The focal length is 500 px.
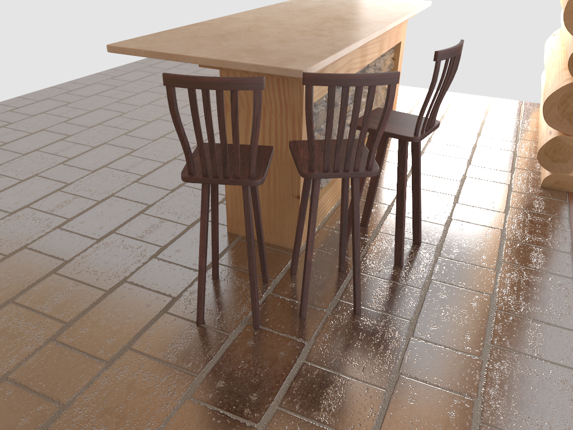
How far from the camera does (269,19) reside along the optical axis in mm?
3623

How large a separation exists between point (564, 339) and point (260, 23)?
273cm

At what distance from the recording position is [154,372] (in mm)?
2337

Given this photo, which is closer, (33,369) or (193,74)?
(33,369)

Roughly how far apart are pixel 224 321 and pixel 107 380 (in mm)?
642

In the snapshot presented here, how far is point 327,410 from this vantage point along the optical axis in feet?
7.12

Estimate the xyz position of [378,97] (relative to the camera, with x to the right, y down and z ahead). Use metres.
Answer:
(0.83, -1.07, 4.49)

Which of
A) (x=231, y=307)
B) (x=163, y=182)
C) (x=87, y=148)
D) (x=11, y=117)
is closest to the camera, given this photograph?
(x=231, y=307)

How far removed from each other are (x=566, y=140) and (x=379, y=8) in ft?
6.16

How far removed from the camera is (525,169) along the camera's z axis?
447 cm

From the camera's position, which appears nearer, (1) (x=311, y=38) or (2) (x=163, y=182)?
(1) (x=311, y=38)

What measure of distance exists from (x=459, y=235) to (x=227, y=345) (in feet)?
6.09

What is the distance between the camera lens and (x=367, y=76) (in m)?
2.01

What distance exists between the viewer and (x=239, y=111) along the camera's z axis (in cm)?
297

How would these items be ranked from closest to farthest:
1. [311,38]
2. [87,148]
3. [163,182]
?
[311,38] < [163,182] < [87,148]

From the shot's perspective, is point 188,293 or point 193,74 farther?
point 193,74

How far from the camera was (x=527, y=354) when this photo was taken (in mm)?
2486

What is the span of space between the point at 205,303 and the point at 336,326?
0.74 m

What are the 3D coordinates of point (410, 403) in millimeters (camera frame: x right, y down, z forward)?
(552, 839, 2211)

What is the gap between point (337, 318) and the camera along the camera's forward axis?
8.82 ft

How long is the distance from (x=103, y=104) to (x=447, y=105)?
4163mm

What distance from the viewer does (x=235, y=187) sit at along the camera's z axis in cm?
324

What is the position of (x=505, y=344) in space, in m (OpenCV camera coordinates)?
(1.12, 0.66, 2.54)
